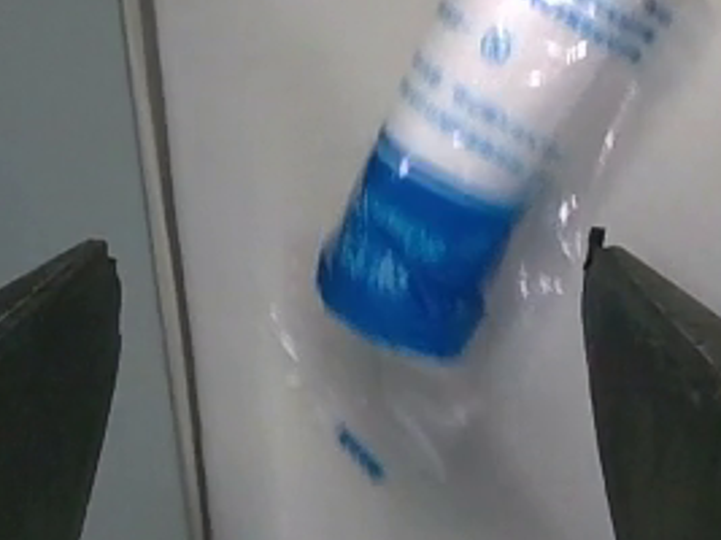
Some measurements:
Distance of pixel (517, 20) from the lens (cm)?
approximately 16.7 centimetres
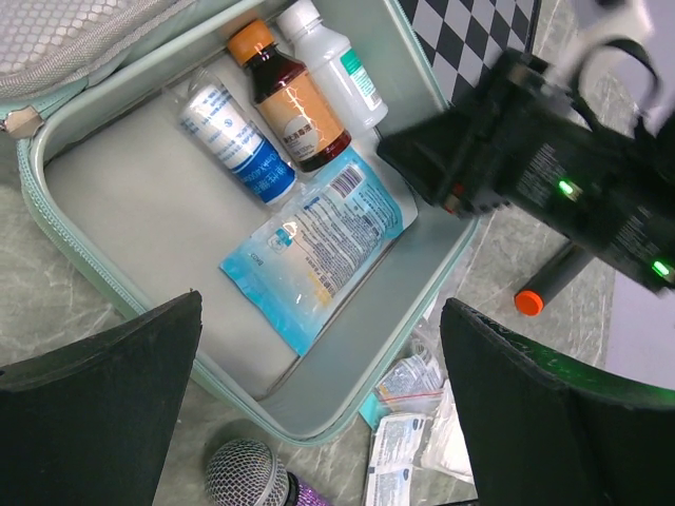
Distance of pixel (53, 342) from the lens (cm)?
approximately 23.3 centimetres
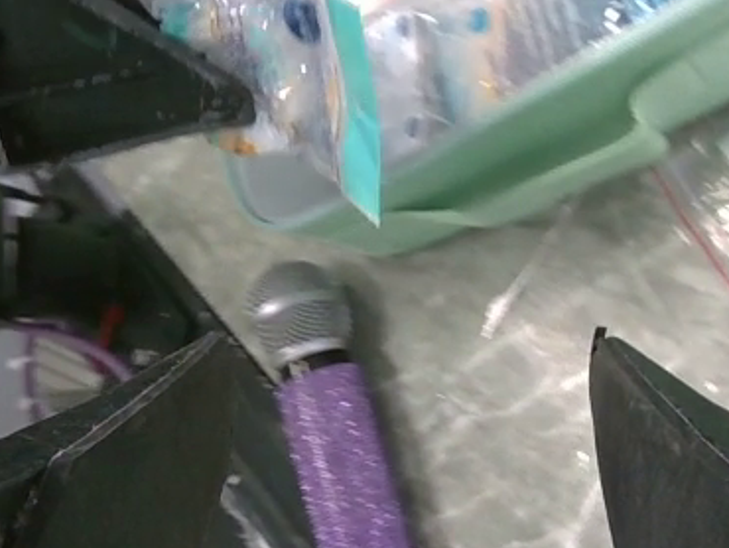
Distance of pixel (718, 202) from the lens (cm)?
approximately 29.3 centimetres
